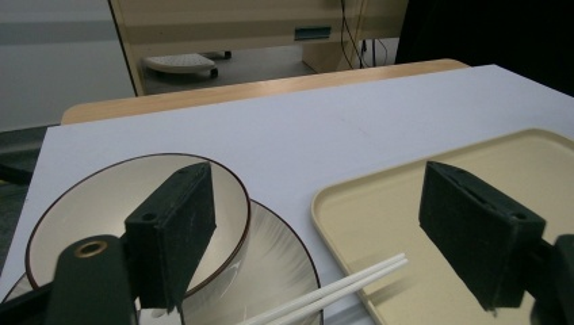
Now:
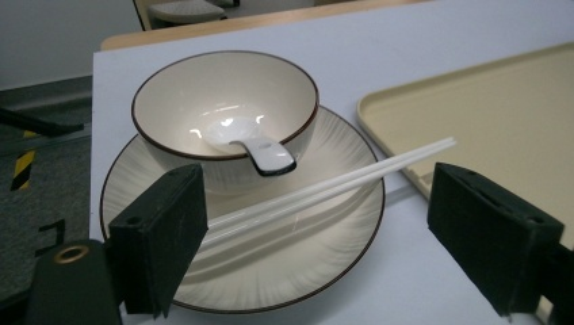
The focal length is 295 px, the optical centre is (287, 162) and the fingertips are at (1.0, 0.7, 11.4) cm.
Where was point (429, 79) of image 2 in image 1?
[390, 169]
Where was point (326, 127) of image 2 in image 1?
[272, 234]
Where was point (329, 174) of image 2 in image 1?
[272, 291]
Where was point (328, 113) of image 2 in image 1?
[274, 217]
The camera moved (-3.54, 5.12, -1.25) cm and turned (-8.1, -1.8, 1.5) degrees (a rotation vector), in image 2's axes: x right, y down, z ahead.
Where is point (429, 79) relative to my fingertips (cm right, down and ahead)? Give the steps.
Same point in image 1: (390, 169)
Lens distortion: small
Without the rotation = (390, 169) rotated by (8.1, 1.8, -1.5) degrees = (401, 124)
Disparity in y = 124 - 79 = 45 px
Pixels from centre = 124 - 162 = -38 px
Depth = (focal length * move down - pixels from centre * move ahead) / disparity = (295 * 5.12 - (-38) * (-1.25)) / 45 = (1510.4 - 47.5) / 45 = 1462.9 / 45 = 32.5 cm
Right of the camera ≈ 15.8 cm
Down from the camera ≈ -9.3 cm
From the fingertips = (right, down, depth) - fingertips = (15.8, -9.3, 32.5) - (1.0, 0.7, 11.4) = (14.8, -10.0, 21.1) cm
Between the fingers? no
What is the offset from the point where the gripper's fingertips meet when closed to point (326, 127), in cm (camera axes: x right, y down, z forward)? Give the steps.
Same point in image 1: (272, 234)
Lens distortion: small
Without the rotation = (272, 234) rotated by (8.1, 1.8, -1.5) degrees = (283, 191)
Disparity in y = 191 - 127 = 64 px
Pixels from centre = 191 - 162 = 29 px
Depth = (focal length * move down - pixels from centre * move ahead) / disparity = (295 * 5.12 - 29 * (-1.25)) / 64 = (1510.4 - (-36.25)) / 64 = 1546.65 / 64 = 24.2 cm
Right of the camera = (x - centre x) * depth / focal length = (326 - 287) * 24.2 / 295 = 3.2 cm
Down from the camera = (y - centre y) * depth / focal length = (127 - 162) * 24.2 / 295 = -2.9 cm
From the fingertips = (right, down, depth) - fingertips = (3.2, -2.9, 24.2) - (1.0, 0.7, 11.4) = (2.2, -3.6, 12.8) cm
Between the fingers? no
